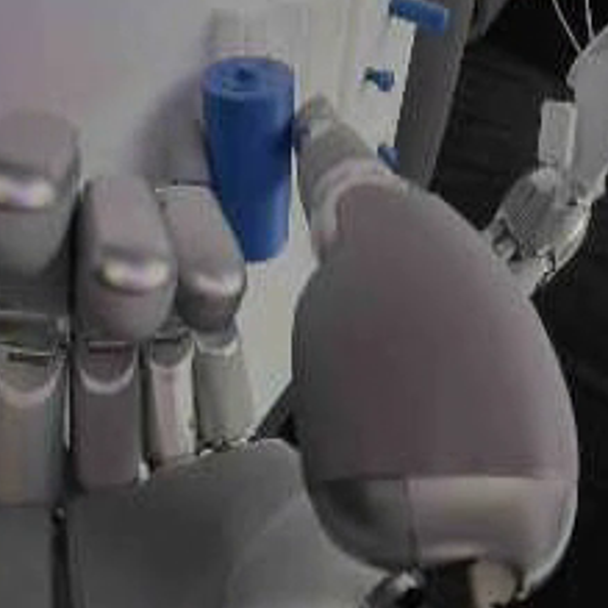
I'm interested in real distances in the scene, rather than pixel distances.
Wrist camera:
* **Distance (the spot at (298, 234), the spot at (159, 126)):** 14 centimetres
* **camera proximity the spot at (104, 68) vs the spot at (298, 234):** the spot at (104, 68)
* **distance to the spot at (267, 381) minus distance to the spot at (159, 126):** 22 centimetres
* **the spot at (387, 56) camera distance:** 27 centimetres
